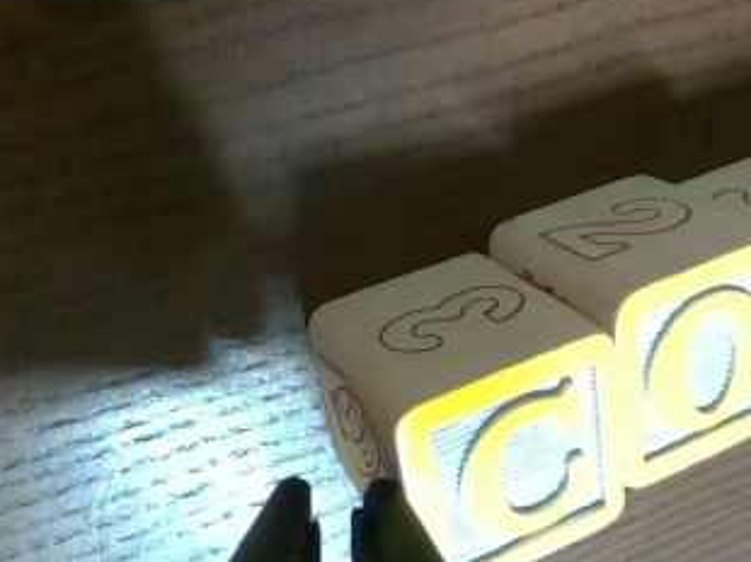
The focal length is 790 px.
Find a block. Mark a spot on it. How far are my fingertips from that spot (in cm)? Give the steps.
Where the fingertips would meet: pixel (322, 524), depth ≈ 9.5 cm
Block: pixel (473, 369), depth ≈ 9.1 cm
Forward = object depth − fingertip depth = 9.1 − 9.5 = -0.4 cm
Right of the fingertips ≈ 1.7 cm
Down from the fingertips ≈ -1.9 cm
Straight-line distance = √(forward² + right² + down²) = √((-0.4)² + 1.7² + (-1.9)²) = 2.6 cm
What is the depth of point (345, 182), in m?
0.11
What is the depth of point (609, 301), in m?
0.09
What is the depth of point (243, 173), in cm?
10.3
